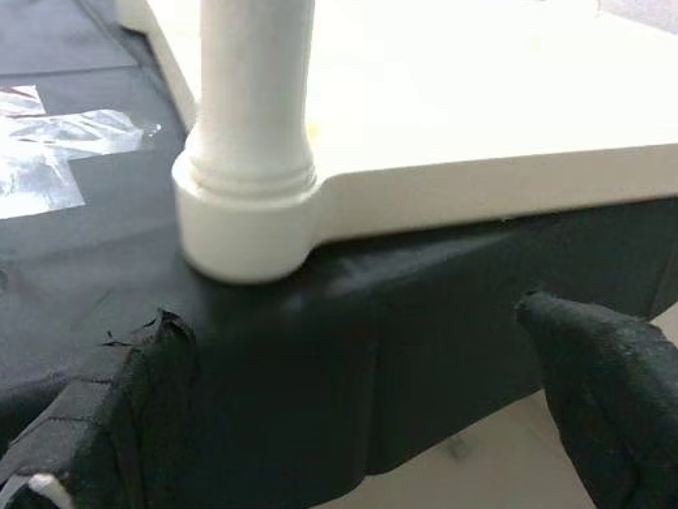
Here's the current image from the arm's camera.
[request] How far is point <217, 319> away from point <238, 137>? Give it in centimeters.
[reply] 6.0 cm.
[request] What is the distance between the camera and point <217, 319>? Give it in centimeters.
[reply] 17.8 cm.
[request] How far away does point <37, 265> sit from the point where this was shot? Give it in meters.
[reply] 0.189 m.
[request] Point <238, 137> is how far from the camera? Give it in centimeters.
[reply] 16.2 cm.
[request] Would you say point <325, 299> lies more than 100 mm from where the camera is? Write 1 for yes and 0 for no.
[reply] 1
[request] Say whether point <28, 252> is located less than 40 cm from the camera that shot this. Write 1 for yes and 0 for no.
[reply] 1
